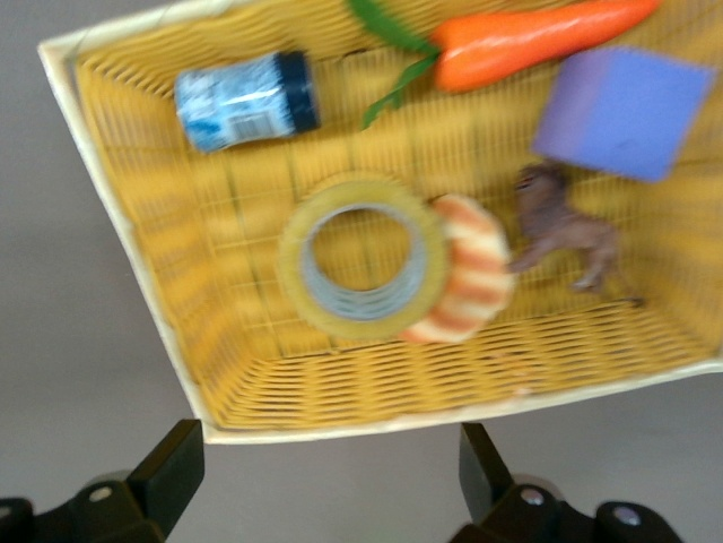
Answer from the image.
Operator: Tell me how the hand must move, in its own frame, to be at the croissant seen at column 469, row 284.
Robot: 3.4 in right / 1.4 in up / 5.8 in forward
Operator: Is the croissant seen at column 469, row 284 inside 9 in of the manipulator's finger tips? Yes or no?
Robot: Yes
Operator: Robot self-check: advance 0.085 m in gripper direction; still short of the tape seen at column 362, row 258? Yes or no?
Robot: Yes
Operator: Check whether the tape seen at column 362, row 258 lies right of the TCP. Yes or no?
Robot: Yes
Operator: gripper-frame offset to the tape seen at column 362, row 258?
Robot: 0.4 in right / 2.0 in up / 7.2 in forward
